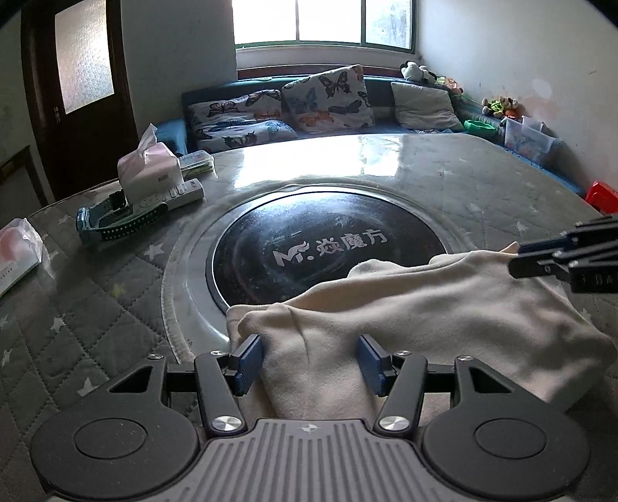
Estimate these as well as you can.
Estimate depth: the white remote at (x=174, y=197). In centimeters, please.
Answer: 32.3cm.
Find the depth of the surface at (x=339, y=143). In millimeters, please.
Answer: 514mm.
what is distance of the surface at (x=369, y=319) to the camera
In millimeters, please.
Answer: 174mm.
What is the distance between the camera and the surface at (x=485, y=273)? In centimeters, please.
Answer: 20.9cm.
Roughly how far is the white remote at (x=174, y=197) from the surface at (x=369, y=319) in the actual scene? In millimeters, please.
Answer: 283mm.
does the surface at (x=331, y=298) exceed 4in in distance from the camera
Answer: Yes.
